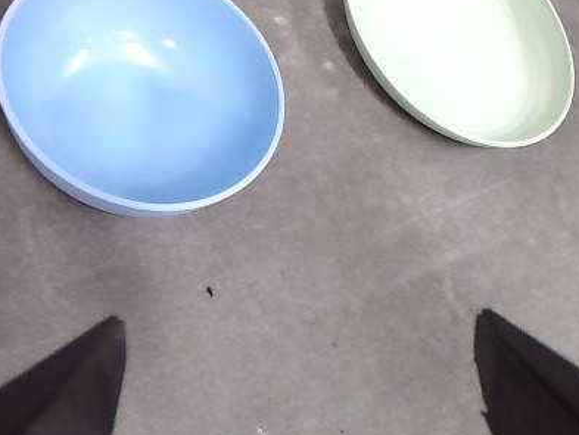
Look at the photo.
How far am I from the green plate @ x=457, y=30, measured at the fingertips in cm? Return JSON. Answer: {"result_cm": 42.7}
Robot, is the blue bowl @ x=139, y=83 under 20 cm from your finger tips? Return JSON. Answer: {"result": false}
